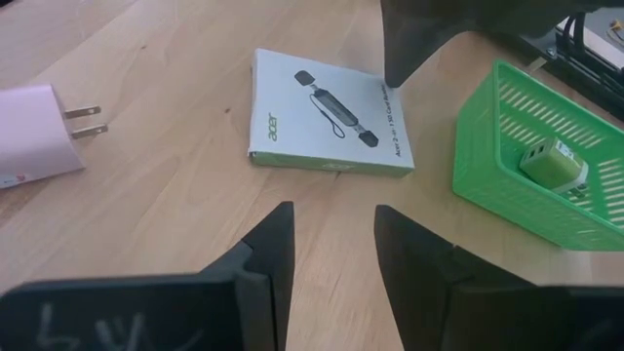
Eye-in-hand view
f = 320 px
To reach the pink charger, the box at pixel (328, 126) would have to move horizontally in the image, toward the left.
Along the camera's depth axis, the pink charger relative to the box at pixel (328, 126) is closer.
